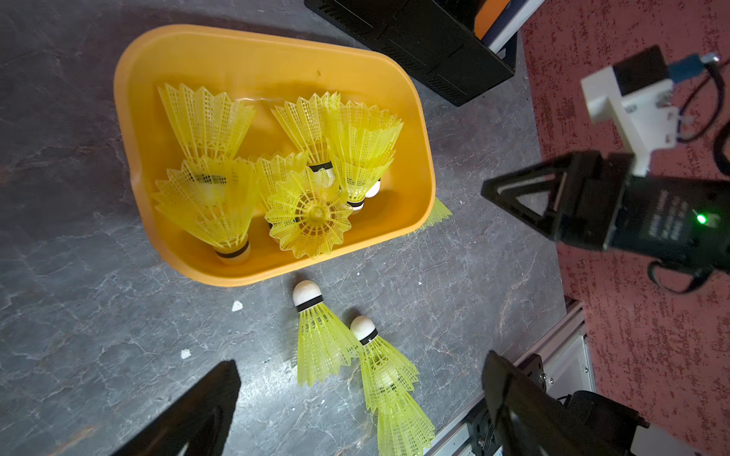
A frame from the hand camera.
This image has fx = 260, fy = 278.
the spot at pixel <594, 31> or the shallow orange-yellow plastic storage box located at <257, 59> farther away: The spot at pixel <594, 31>.
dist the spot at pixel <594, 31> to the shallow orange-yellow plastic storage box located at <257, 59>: 625 mm.
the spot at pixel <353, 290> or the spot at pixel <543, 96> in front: The spot at pixel <353, 290>.
